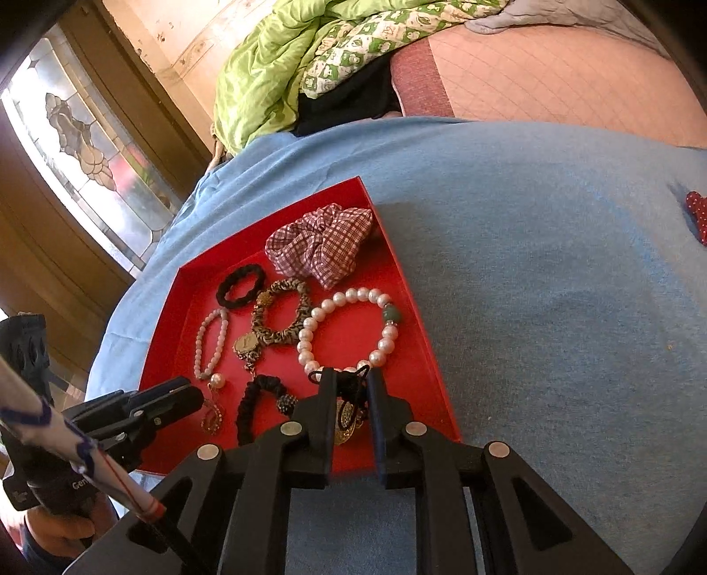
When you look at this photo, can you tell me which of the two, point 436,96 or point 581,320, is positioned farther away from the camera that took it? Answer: point 436,96
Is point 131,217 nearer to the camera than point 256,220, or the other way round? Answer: point 256,220
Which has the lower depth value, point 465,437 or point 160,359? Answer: point 465,437
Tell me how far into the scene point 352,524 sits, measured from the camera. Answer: 4 inches
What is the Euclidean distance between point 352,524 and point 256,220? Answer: 14 inches
